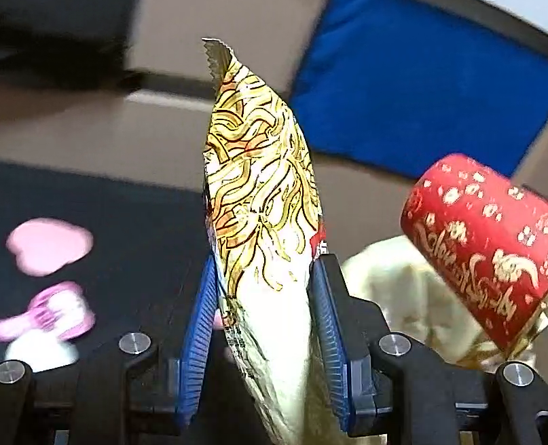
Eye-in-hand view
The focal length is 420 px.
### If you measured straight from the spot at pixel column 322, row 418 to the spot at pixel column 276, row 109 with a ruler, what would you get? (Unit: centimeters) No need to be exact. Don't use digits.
Nine centimetres

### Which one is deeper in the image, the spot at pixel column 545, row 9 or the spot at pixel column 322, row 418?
The spot at pixel column 545, row 9

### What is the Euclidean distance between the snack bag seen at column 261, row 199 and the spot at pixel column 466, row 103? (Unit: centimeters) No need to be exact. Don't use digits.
Forty-one centimetres

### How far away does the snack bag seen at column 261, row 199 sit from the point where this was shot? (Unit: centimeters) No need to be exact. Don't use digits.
Twelve centimetres

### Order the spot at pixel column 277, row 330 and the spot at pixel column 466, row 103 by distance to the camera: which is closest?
The spot at pixel column 277, row 330

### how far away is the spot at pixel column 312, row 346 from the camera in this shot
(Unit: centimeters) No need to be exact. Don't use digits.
Eleven centimetres

